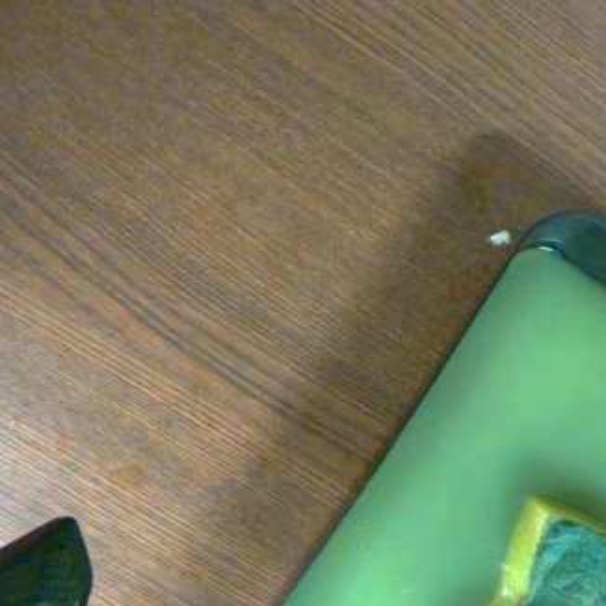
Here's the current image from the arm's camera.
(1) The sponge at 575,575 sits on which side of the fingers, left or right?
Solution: right
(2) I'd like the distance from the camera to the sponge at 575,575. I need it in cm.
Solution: ~25.5 centimetres
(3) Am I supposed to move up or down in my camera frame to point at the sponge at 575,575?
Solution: down
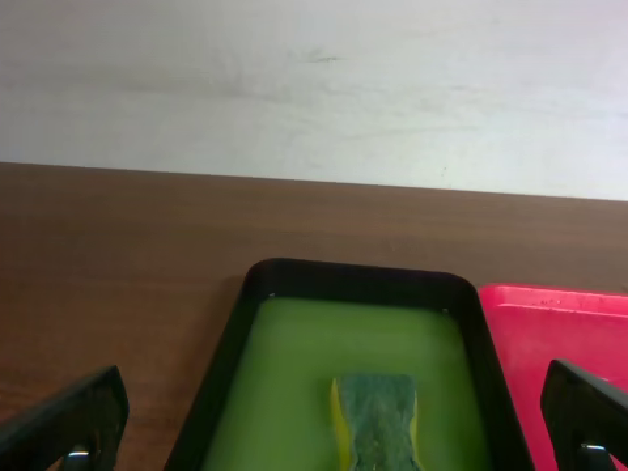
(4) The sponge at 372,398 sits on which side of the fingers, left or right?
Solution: right
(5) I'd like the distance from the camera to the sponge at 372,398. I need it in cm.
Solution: ~26.0 centimetres
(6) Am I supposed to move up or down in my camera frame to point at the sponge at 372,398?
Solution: down
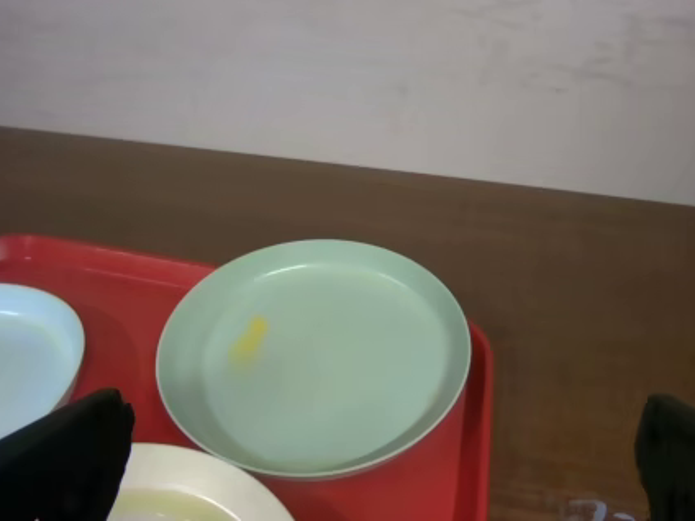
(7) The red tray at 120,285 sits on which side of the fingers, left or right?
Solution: left
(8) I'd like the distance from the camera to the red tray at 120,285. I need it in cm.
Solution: ~40.1 centimetres
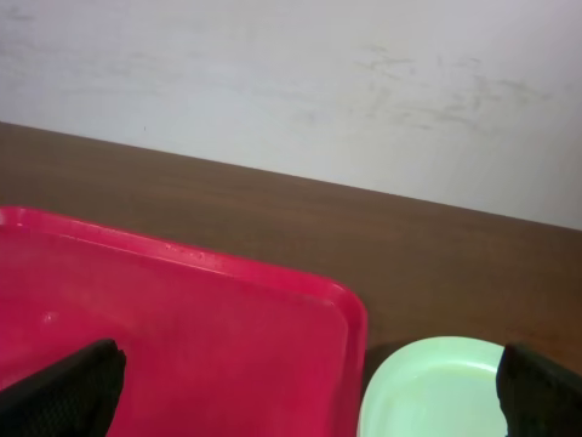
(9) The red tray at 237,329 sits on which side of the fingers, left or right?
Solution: left
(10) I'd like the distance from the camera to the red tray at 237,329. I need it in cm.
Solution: ~32.6 centimetres
